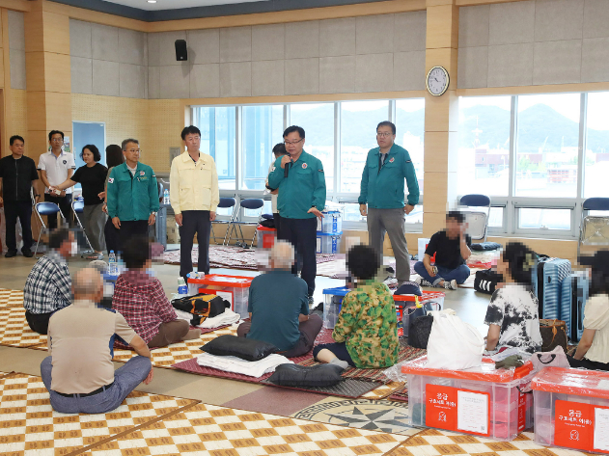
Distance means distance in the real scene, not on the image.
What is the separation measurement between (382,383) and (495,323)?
32.8 inches

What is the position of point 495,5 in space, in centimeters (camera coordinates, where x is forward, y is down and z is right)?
(1042, -329, 282)

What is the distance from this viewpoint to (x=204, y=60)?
12717mm

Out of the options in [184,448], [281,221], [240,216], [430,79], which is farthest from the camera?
[240,216]

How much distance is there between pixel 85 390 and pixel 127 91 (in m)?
9.57

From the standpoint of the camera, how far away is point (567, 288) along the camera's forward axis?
5632 millimetres

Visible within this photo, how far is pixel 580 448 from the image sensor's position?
355 centimetres

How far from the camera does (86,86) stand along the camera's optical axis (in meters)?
11.9

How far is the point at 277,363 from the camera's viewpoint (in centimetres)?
485

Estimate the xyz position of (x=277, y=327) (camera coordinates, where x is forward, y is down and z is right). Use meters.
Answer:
(5.01, 0.71, -0.19)

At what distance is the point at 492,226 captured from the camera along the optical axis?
36.7 ft

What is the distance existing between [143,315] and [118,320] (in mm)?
1359

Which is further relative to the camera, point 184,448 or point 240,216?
point 240,216

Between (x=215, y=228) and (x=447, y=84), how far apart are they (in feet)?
16.2

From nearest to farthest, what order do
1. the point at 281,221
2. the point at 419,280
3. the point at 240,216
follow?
the point at 281,221, the point at 419,280, the point at 240,216

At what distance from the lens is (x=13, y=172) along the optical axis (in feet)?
34.0

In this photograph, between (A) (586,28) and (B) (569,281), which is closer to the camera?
(B) (569,281)

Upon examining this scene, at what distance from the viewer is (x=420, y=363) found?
3.99 m

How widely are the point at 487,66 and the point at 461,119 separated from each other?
99 centimetres

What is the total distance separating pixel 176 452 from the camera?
359 cm

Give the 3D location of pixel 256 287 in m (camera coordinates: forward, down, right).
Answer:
(4.96, 0.42, -0.34)

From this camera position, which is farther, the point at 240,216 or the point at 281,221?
the point at 240,216

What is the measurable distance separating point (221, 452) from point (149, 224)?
434cm
